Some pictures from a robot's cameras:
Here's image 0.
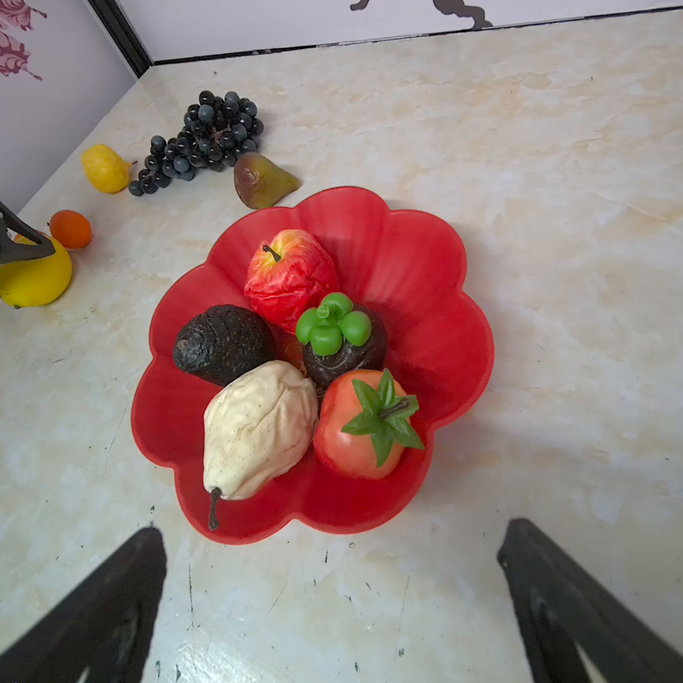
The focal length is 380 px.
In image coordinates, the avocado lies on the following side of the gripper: left.
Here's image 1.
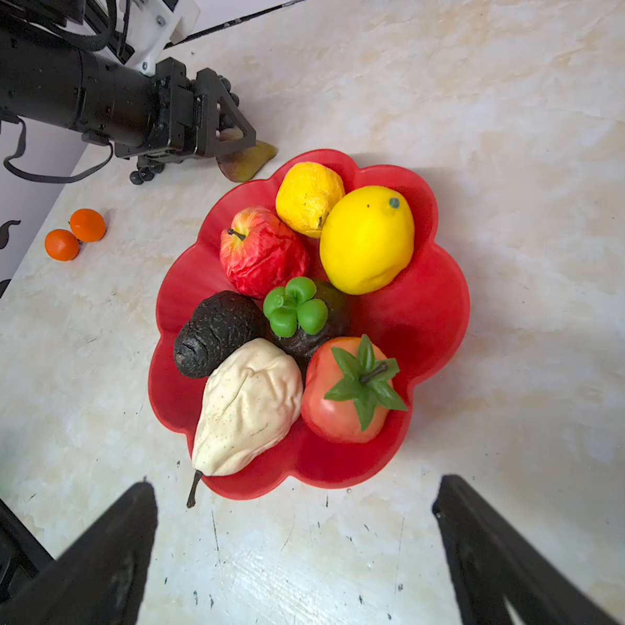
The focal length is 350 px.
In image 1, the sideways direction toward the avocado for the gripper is left.
